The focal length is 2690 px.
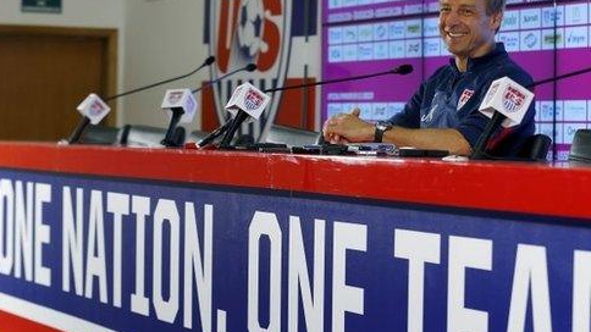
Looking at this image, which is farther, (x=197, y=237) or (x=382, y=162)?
(x=197, y=237)

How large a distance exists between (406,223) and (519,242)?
22.1 inches

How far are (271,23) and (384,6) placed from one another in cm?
201

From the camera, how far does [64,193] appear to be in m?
7.61

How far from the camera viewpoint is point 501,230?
4.44 m

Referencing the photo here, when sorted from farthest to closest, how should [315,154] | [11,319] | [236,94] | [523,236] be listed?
[11,319]
[236,94]
[315,154]
[523,236]

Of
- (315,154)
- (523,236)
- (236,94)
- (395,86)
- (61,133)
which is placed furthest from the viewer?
(61,133)

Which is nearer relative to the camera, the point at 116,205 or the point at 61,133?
the point at 116,205

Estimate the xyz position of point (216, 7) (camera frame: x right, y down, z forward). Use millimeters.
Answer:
(-483, -970, 16525)

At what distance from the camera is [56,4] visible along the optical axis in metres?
19.2

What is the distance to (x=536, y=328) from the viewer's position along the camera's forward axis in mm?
4280

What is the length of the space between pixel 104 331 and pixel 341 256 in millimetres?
2021

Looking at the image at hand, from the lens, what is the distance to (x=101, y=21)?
19.5 metres

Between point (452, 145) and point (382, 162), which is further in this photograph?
point (452, 145)

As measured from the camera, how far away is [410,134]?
261 inches

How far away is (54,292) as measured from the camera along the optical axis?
25.4ft

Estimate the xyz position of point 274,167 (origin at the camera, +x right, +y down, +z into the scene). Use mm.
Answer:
(-45, 4, 5700)

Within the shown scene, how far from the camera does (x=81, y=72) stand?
1990cm

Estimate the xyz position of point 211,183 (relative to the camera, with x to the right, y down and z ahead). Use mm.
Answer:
(-192, 41, 6198)

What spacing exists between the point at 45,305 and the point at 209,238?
1746 millimetres

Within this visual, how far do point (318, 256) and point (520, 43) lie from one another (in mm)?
6248

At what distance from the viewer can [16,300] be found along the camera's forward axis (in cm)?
821

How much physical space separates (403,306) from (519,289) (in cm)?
60
